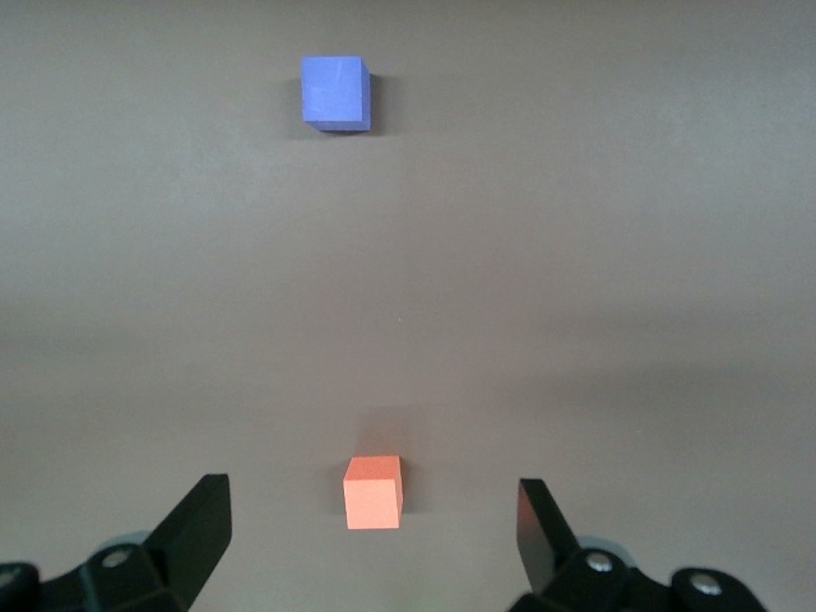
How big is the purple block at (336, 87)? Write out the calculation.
Real size ≈ 7.2 cm
Opposite edges: (336, 56), (336, 131)
Apparent size = 131 - 56 = 75 px
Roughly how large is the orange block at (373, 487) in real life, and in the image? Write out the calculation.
Real size ≈ 8.3 cm
Opposite edges: (373, 457), (373, 529)
Apparent size = 529 - 457 = 72 px
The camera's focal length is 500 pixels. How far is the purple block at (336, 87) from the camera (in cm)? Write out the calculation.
Distance from the camera = focal length × real size / apparent size = 500 × 7.2 / 75 = 48.0 cm
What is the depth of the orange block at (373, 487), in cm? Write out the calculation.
Distance from the camera = focal length × real size / apparent size = 500 × 8.3 / 72 = 57.6 cm
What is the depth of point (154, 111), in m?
0.55
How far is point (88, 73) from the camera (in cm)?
54.7
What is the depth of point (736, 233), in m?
0.55
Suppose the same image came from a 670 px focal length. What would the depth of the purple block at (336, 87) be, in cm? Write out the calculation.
Distance from the camera = focal length × real size / apparent size = 670 × 7.2 / 75 = 64.3 cm
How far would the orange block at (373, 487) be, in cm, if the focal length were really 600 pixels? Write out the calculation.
Distance from the camera = focal length × real size / apparent size = 600 × 8.3 / 72 = 69.2 cm
